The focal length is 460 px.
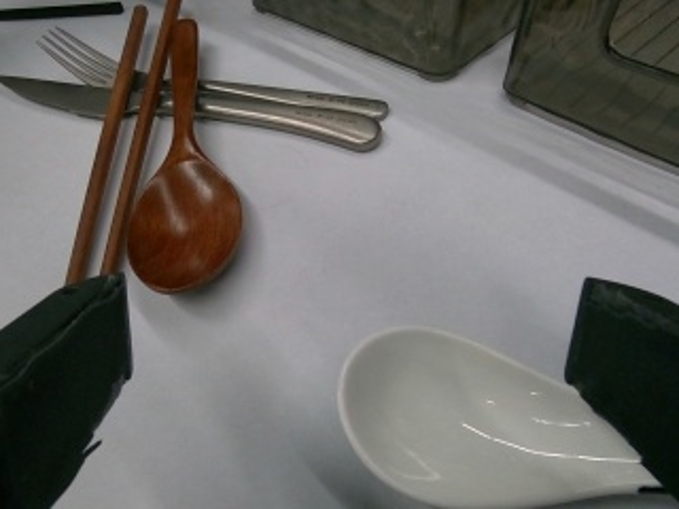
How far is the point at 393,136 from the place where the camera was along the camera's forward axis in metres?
0.197

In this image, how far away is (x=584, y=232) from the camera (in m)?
0.159

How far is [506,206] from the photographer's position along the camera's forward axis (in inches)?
6.61

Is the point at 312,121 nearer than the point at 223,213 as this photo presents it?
No

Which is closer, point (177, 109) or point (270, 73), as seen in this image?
point (177, 109)

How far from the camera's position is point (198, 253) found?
0.497 ft

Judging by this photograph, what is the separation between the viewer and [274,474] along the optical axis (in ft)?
0.387

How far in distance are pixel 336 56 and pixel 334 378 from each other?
0.175 m

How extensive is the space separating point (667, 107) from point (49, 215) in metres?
0.234

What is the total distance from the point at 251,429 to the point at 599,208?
0.443ft

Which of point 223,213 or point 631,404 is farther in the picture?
point 223,213

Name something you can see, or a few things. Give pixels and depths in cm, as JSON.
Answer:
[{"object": "fork", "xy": [202, 88], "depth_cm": 22.6}]

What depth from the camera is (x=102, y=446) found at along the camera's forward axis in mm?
125

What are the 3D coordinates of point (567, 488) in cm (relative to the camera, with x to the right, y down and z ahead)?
(5.1, 5.2, 10.7)

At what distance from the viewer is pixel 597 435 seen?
115 mm

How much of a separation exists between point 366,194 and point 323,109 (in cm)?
5.4

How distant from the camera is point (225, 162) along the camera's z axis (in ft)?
0.646

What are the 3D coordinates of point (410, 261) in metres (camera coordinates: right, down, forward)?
(0.023, 0.002, 0.157)
